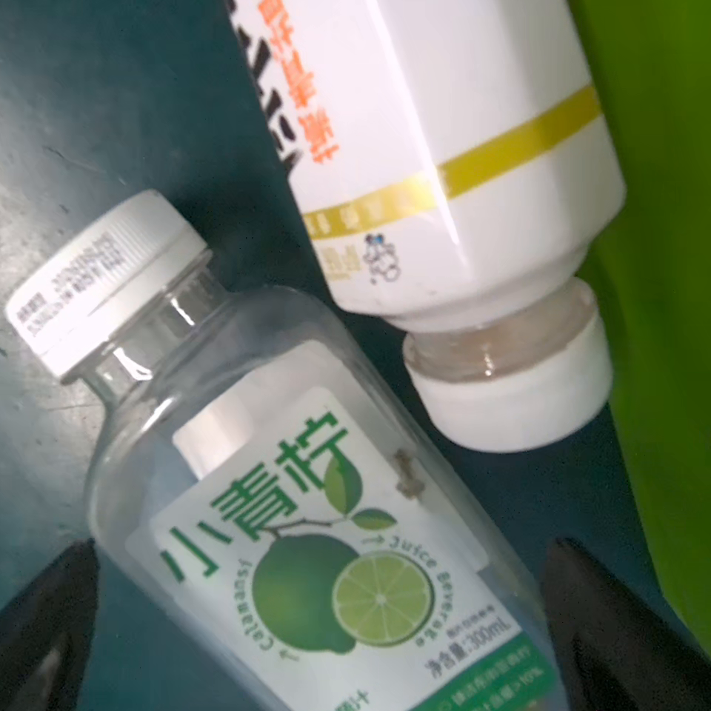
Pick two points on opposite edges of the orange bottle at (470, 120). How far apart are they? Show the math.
Real size ≈ 5.0 cm
Edge pixels: (290, 185), (592, 78)
Size in pixels = √((592 − 290)² + (185 − 78)²) = 320 px
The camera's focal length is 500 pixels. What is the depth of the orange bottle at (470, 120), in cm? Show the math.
Distance from the camera = focal length × real size / size in pixels = 500 × 5.0 / 320 = 7.8 cm
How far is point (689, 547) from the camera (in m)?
0.137
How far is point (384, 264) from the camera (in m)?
0.083
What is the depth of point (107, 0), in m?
0.118
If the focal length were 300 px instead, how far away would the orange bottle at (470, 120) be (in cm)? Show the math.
Distance from the camera = focal length × real size / size in pixels = 300 × 5.0 / 320 = 4.7 cm
